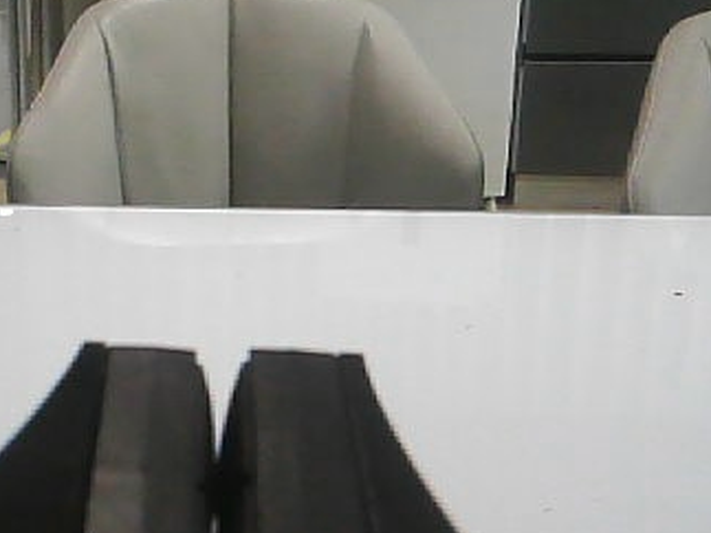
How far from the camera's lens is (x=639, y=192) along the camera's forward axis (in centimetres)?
102.3

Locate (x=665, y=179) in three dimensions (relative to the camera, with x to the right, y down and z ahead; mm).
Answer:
(282, -81, 1032)

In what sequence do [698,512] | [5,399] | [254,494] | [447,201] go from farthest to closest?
[447,201] → [5,399] → [698,512] → [254,494]

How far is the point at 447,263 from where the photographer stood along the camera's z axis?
806 millimetres

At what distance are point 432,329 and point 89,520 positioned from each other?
2.014ft

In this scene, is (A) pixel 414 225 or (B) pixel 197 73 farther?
(B) pixel 197 73

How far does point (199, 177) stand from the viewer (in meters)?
1.162

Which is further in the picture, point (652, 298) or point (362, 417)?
point (652, 298)

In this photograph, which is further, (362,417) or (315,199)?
(315,199)

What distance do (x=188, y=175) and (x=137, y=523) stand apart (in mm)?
1090

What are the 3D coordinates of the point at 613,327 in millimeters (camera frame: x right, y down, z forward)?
(159, 37, 709)

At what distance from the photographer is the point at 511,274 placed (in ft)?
2.595

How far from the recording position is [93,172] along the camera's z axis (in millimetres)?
1086

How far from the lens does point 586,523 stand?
0.501 meters

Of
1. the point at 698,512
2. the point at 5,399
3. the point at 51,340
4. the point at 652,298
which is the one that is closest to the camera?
the point at 698,512

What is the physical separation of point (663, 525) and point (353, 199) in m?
0.693

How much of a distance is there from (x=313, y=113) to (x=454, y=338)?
0.528 metres

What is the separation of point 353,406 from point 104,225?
0.784m

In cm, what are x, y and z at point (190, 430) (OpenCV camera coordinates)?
(-1.5, 1.5, 10.0)

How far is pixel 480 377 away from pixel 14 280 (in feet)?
1.092

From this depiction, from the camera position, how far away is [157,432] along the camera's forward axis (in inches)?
3.87

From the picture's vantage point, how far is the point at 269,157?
1.171 metres

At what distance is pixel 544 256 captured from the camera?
82.8 cm
